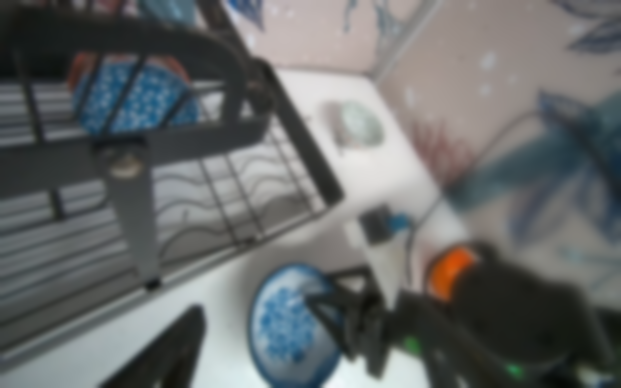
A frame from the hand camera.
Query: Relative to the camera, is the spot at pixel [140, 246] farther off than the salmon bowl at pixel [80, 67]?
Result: No.
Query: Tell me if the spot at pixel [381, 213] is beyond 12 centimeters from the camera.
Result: Yes.
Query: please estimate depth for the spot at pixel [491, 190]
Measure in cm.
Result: 58.1 centimeters.
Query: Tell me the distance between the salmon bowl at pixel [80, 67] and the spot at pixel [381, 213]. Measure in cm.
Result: 32.4 centimeters.
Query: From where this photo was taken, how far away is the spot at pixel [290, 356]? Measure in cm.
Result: 26.1 centimeters.
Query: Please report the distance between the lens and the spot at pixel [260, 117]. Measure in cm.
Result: 8.3 centimeters.
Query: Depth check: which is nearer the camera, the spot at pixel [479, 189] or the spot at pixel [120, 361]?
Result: The spot at pixel [120, 361].
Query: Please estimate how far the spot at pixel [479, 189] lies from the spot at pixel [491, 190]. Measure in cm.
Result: 2.7 centimeters.
